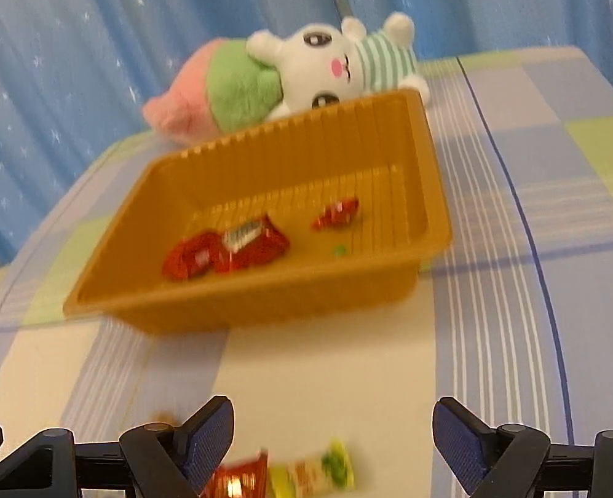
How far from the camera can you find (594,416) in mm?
192

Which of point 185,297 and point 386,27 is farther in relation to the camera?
point 386,27

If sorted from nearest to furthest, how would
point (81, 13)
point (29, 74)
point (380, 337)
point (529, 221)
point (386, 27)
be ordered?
1. point (380, 337)
2. point (529, 221)
3. point (386, 27)
4. point (81, 13)
5. point (29, 74)

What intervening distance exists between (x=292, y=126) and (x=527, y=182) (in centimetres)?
21.0

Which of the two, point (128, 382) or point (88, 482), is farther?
point (128, 382)

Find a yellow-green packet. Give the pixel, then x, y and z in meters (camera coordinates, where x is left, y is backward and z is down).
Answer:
[313,479], at (-0.003, -0.214, 0.117)

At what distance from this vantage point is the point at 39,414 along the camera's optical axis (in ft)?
1.115

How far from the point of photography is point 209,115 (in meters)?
0.494

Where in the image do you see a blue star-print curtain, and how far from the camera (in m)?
(27,55), 0.742 m

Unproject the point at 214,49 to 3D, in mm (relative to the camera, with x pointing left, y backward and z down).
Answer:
(111, -508, -240)

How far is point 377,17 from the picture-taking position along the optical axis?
630mm

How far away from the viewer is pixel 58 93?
0.802 metres

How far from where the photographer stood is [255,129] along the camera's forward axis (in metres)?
0.418

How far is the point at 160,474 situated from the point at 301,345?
0.760ft

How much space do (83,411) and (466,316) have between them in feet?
0.981

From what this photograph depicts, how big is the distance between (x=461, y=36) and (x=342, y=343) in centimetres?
56.9

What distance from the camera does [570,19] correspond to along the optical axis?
1.753 feet

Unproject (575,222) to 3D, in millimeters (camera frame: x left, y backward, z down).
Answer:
(-192, -291, -23)

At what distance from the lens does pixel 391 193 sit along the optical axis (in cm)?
38.3

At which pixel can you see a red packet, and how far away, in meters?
(237, 486), 0.221 meters
